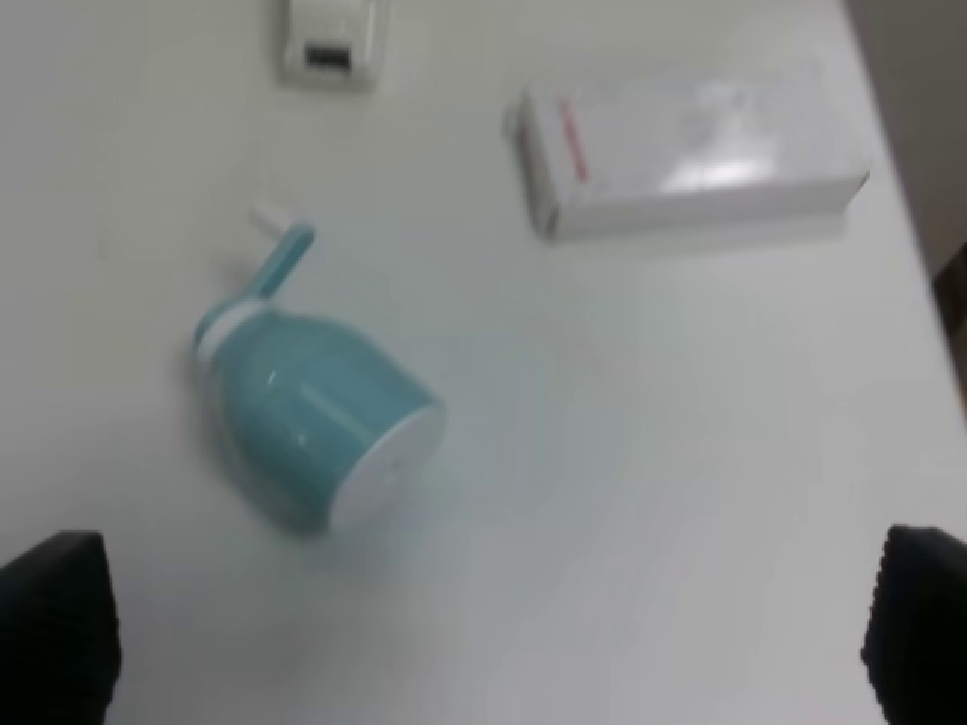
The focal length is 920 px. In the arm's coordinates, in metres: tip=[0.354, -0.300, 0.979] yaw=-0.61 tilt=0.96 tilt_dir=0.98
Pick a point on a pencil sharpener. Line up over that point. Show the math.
Pencil sharpener: pixel (308, 410)
Spot straight below the gripper: below the picture
Offset right in the picture ≈ -0.058 m
Offset up in the picture ≈ 0.107 m
Picture right, in the arm's axes = (cos(yaw), sin(yaw)) = (cos(-0.61), sin(-0.61)) = (0.820, -0.573)
Picture up, in the arm's axes = (-sin(yaw), cos(yaw)) = (0.573, 0.820)
Move = offset right * picture right + offset up * picture up = -0.058 * (0.820, -0.573) + 0.107 * (0.573, 0.820) = (0.014, 0.121) m
New position = tip + move = (0.354, -0.300) + (0.014, 0.121) = (0.368, -0.179) m
Length of the move = sqrt(0.014^2 + 0.121^2) = 0.122 m
Lined up already (within 0.02 m)? 0.122 >= 0.02, so no
